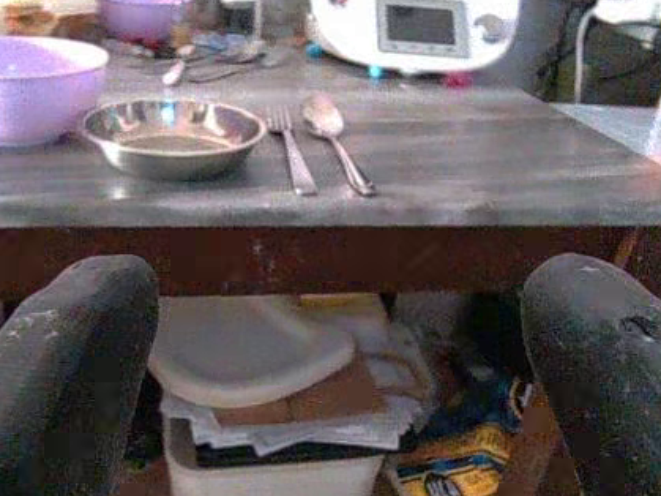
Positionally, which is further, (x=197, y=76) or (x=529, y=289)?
(x=197, y=76)

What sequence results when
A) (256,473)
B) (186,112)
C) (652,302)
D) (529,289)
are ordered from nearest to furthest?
(652,302) < (529,289) < (186,112) < (256,473)

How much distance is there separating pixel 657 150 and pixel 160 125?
1.639 feet

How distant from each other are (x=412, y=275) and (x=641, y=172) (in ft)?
0.81

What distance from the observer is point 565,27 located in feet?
3.38

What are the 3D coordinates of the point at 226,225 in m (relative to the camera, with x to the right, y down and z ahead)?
(-0.071, -0.016, 0.426)

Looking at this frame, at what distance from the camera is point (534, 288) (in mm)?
100

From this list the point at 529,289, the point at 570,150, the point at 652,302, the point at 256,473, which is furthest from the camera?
the point at 256,473

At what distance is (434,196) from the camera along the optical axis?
0.47 metres

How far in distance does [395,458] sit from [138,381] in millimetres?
1004

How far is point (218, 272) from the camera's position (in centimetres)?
44.8

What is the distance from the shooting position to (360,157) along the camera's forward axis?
20.89 inches

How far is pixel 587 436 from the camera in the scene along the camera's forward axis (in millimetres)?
82

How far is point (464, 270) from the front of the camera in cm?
49.9

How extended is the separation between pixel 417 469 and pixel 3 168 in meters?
0.79

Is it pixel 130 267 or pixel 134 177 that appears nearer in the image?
pixel 130 267

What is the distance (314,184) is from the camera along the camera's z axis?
46.9cm

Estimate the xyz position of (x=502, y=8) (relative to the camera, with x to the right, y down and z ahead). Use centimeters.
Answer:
(22.2, -31.2, 83.6)

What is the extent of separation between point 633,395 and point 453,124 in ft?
2.01

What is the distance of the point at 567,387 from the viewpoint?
87 millimetres

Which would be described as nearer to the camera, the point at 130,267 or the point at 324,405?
the point at 130,267

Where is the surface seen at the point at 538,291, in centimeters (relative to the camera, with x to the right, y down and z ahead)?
(3.2, 0.7, 9.8)

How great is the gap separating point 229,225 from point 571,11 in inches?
32.29
